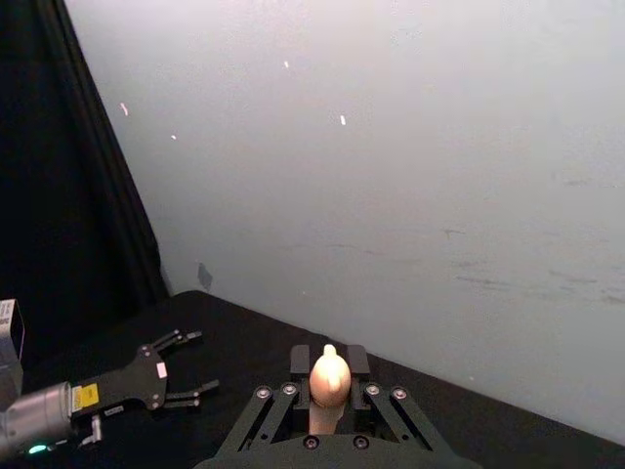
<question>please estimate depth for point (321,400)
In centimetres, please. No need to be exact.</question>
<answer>14cm</answer>
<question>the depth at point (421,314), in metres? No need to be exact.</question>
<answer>0.52m</answer>
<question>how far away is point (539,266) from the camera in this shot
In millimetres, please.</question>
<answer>391mm</answer>
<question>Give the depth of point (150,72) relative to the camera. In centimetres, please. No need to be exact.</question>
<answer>74cm</answer>
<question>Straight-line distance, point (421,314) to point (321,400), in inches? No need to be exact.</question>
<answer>16in</answer>
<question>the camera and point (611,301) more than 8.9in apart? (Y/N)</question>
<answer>Y</answer>
